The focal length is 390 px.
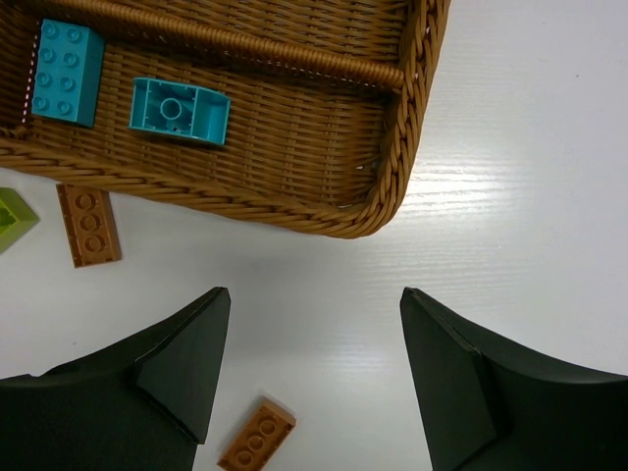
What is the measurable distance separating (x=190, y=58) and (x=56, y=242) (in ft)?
0.569

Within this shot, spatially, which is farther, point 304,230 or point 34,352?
point 34,352

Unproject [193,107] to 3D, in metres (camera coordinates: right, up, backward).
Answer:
(-0.079, 0.082, -0.238)

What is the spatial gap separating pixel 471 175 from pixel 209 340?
0.791 feet

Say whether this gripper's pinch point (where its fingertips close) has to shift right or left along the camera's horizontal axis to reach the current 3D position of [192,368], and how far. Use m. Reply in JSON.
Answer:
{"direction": "left", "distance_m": 0.032}

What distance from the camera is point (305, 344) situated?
0.303 m

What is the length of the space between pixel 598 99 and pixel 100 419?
0.361 metres

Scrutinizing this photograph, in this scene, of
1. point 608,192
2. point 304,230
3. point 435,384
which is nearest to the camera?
point 435,384

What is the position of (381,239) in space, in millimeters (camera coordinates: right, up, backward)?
(46, 0, -296)

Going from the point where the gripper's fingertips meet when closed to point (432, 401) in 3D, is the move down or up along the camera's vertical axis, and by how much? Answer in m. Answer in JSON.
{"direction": "down", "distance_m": 0.026}

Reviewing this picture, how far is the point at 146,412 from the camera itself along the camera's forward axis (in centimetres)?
7.8

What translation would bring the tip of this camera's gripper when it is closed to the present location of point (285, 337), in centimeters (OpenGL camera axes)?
(-2.5, -5.4, -15.3)

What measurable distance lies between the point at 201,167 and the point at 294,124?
7.6 centimetres

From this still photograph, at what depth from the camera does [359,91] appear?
0.282m

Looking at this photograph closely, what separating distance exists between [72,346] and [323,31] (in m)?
0.308

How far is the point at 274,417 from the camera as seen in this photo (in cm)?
30.1

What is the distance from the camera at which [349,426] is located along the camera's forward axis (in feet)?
1.015

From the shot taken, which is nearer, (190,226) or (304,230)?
(304,230)

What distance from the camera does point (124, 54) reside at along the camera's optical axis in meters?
0.276

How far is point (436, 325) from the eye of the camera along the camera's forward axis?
0.351 feet

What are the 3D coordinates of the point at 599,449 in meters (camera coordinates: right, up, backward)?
(0.037, -0.028, -0.051)

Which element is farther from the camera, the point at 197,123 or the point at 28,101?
the point at 28,101

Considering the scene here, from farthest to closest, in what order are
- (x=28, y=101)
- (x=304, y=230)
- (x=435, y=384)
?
1. (x=28, y=101)
2. (x=304, y=230)
3. (x=435, y=384)

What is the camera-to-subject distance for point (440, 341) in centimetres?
10.5

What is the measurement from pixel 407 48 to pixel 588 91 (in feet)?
0.509

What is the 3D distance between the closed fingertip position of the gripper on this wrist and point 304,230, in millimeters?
91

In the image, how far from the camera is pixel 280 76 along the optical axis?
28.1 centimetres
